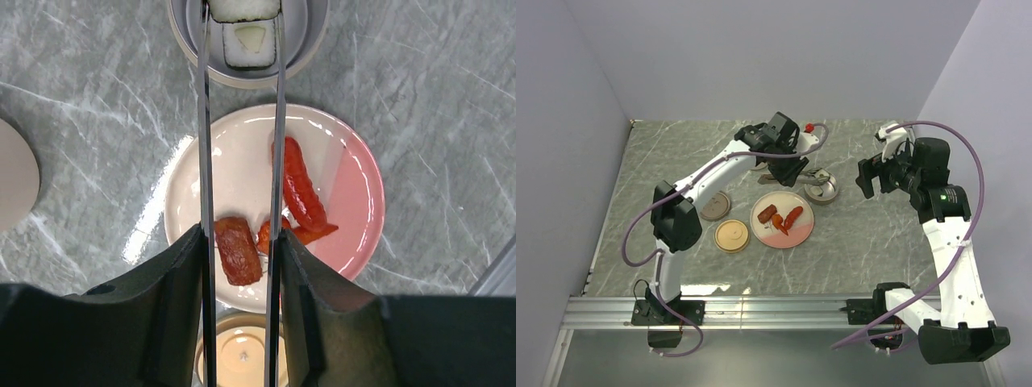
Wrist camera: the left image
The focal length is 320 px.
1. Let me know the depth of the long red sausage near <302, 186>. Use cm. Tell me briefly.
The long red sausage near <302, 186> lies at roughly 27.4 cm from the camera.
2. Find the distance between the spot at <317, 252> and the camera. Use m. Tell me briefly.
From where the picture was taken, the spot at <317, 252> is about 0.318 m away.
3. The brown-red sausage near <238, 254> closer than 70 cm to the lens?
Yes.
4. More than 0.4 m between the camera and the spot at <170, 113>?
No.
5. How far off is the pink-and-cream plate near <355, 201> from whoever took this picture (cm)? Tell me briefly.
The pink-and-cream plate near <355, 201> is at a depth of 30.6 cm.
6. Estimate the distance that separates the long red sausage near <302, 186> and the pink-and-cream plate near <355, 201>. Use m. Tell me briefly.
From the long red sausage near <302, 186> to the pink-and-cream plate near <355, 201> it is 0.066 m.
